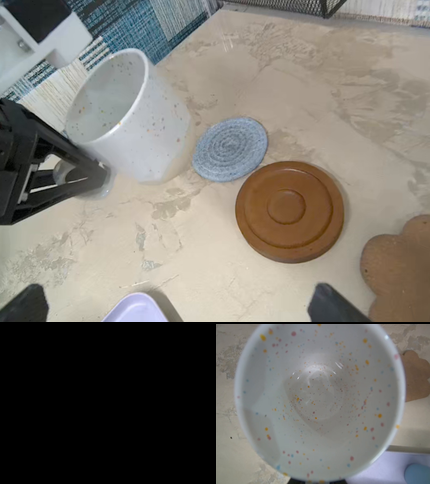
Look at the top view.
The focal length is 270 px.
Robot, how far forward along the gripper's axis is the grey-blue woven coaster at column 229, row 150 from your fingertips? -> 0.274 m
Find how much the speckled white cup at column 131, row 119 is above or below the end effector axis, per the wrist camera. -> Up by 0.016 m
How much farther forward along the gripper's pointing direction is the speckled white cup at column 131, row 119 than the fingertips? -> 0.122 m
Does reaching the grey-blue woven coaster at column 229, row 150 mean moving the hand left or right? -> Right
Should the TCP slide left or right to align with the speckled white cup at column 131, row 119? -> Left
